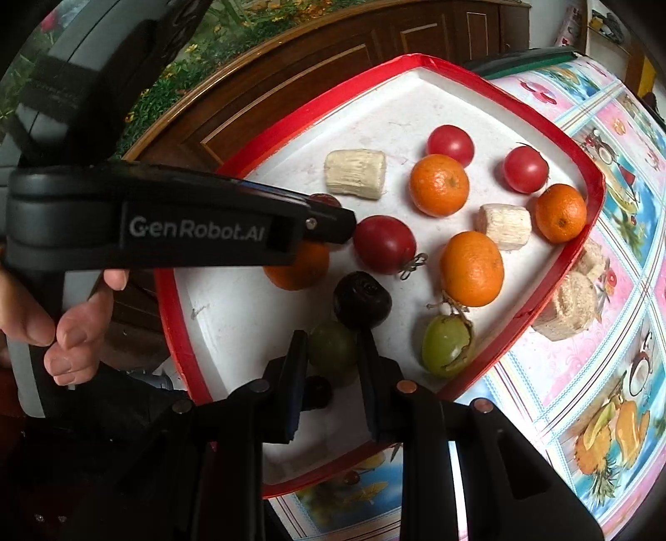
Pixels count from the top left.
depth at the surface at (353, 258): 141 mm
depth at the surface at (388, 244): 114 mm
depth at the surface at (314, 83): 674 mm
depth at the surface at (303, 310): 139 mm
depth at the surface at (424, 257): 121 mm
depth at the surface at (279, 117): 720 mm
